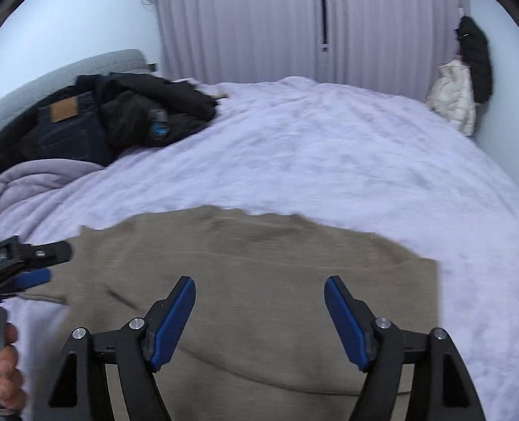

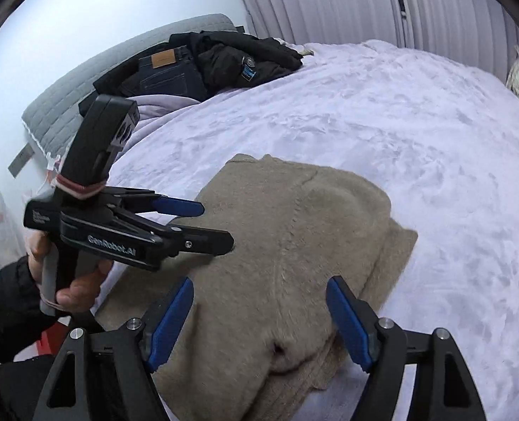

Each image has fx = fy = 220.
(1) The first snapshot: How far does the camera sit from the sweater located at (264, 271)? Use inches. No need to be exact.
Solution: 9in
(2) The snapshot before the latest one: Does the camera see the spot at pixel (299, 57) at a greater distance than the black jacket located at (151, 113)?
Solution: Yes
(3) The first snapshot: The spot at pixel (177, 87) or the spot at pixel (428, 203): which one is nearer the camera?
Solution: The spot at pixel (428, 203)
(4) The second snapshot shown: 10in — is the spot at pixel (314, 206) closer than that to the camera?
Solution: Yes
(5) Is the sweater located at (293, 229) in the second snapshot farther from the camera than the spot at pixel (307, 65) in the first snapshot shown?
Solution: No
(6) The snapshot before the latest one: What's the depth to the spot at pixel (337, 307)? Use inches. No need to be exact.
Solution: 3in
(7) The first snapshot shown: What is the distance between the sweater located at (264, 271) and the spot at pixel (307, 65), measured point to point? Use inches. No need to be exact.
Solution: 67in
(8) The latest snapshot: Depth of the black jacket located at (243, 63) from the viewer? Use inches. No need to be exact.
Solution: 23in
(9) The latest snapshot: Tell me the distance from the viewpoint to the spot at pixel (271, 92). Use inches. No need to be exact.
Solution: 22in
